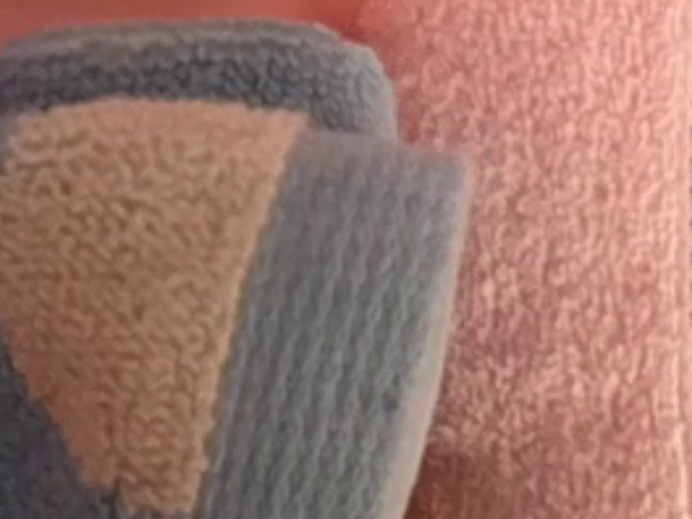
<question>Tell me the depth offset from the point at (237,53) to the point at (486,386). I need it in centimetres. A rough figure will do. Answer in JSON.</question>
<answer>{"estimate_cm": 3}</answer>
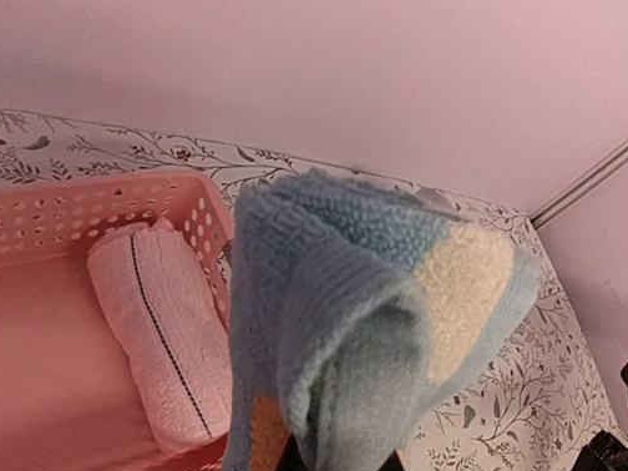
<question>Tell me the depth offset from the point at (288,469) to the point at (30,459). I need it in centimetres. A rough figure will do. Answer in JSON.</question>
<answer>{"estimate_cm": 14}</answer>
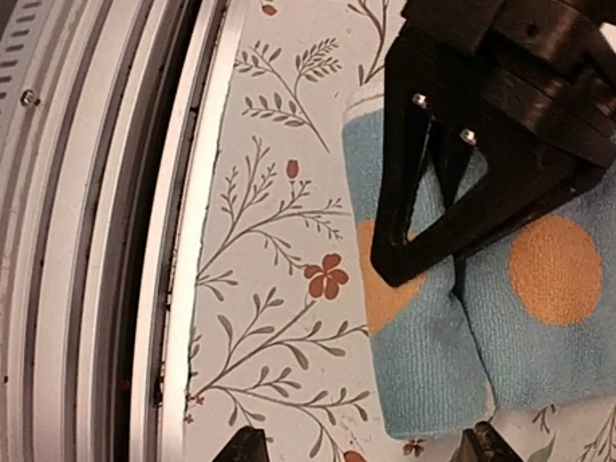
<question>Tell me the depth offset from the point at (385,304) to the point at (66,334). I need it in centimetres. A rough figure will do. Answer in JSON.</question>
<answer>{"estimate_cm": 4}</answer>
